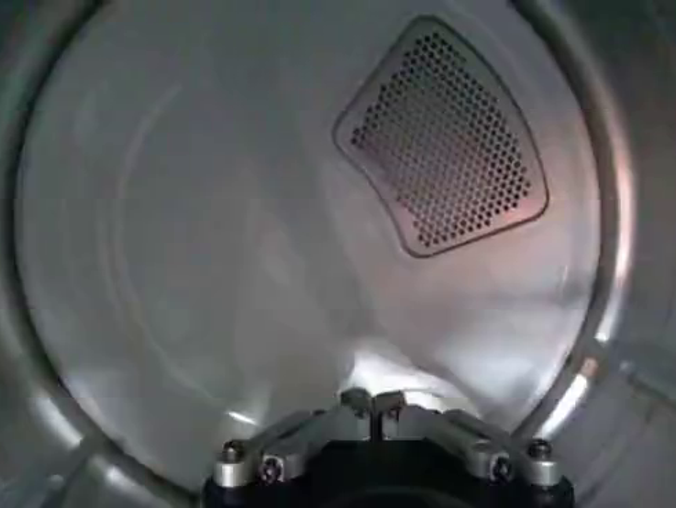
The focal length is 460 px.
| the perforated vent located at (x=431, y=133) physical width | 148 millimetres |
